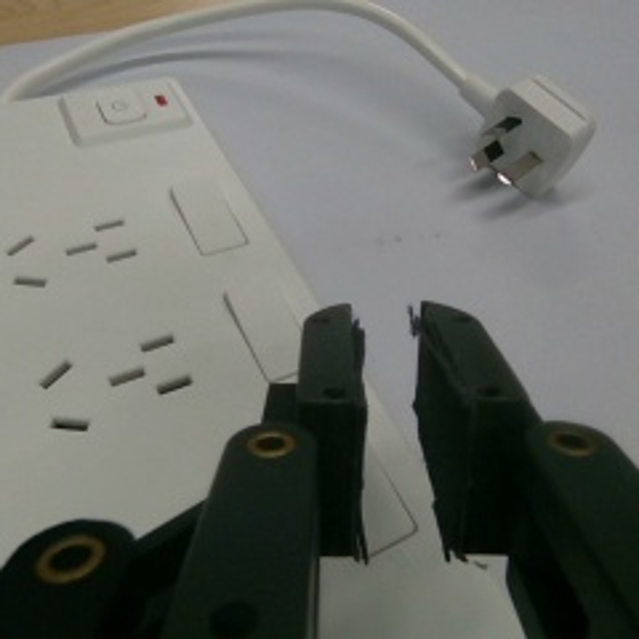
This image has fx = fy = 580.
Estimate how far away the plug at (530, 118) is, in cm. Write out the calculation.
True size ~ 3.9 cm
Opposite edges: (500, 178), (549, 81)
Size in pixels = sqrt((549 - 500)**2 + (178 - 81)**2) = 109 px
Distance from the camera = focal length * true size / size in pixels = 580 * 3.9 / 109 = 20.8 cm
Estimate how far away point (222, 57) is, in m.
0.27
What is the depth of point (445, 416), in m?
0.09
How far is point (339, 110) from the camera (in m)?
0.25
